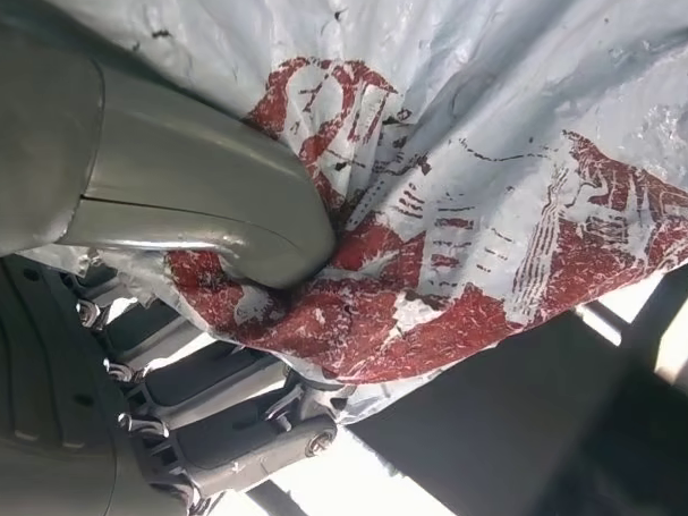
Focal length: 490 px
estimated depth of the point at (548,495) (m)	0.28
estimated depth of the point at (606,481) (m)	0.28
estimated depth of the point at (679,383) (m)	0.29
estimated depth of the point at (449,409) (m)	0.28
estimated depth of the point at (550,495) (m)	0.28
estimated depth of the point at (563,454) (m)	0.28
